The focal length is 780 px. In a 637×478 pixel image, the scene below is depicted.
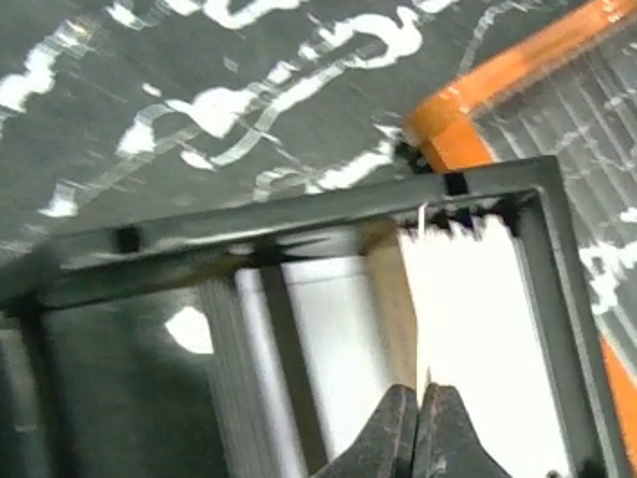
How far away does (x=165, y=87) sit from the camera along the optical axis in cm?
29.5

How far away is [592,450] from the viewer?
0.232 meters

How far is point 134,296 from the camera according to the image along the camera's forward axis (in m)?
0.257

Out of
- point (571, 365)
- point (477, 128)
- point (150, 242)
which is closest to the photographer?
point (150, 242)

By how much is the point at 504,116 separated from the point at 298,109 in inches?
3.26

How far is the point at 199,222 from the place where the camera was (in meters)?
0.211

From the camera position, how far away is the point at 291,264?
10.45 inches

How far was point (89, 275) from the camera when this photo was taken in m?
0.215

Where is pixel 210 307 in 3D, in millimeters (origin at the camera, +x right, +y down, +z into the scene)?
(-34, 23, 261)

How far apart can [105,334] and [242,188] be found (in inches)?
2.84

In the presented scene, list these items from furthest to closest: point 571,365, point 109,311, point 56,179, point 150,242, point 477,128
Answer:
point 477,128
point 56,179
point 109,311
point 571,365
point 150,242

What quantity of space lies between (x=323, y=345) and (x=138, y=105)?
0.107 metres

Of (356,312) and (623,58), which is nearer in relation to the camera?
(356,312)

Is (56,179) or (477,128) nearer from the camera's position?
(56,179)

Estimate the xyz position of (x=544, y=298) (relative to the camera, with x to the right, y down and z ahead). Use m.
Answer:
(0.071, 0.019, 0.240)

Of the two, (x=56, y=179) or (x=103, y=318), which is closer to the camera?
(x=103, y=318)

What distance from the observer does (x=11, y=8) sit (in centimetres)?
29.1

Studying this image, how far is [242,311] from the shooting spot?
26.0cm

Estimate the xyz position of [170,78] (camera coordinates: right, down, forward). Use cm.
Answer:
(-5.0, -5.6, 29.5)

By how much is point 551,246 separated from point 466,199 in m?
0.031

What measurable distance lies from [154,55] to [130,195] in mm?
51

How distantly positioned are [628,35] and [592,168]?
0.064m

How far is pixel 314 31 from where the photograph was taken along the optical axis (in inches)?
12.09
